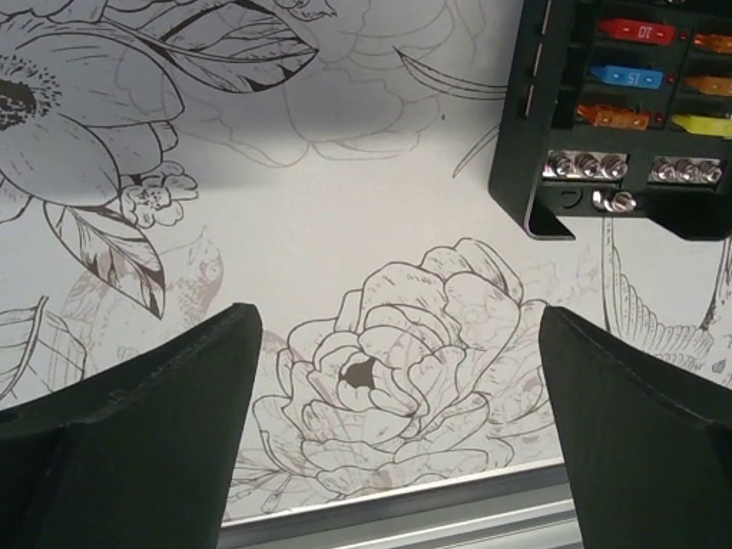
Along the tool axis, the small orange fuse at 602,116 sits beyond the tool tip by 2.2 inches.
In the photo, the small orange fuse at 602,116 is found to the right of the gripper.
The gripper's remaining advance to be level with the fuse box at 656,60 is 2.8 inches.
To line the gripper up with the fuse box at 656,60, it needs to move 3.3 inches right.
